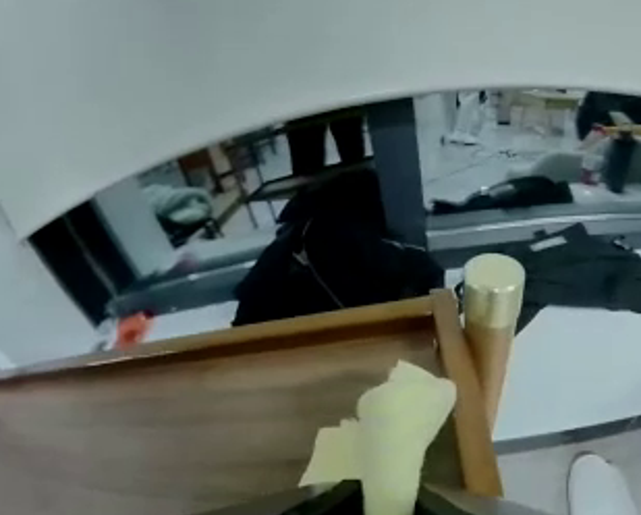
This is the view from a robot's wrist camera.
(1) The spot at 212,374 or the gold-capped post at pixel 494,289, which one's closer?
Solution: gold-capped post at pixel 494,289
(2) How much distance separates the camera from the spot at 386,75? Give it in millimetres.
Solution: 410
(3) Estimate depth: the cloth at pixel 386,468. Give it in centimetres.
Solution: 7.9
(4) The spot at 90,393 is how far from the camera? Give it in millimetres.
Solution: 208
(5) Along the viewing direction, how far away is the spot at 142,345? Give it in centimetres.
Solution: 20.5
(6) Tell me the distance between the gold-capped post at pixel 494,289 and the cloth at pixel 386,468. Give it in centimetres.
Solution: 7.3
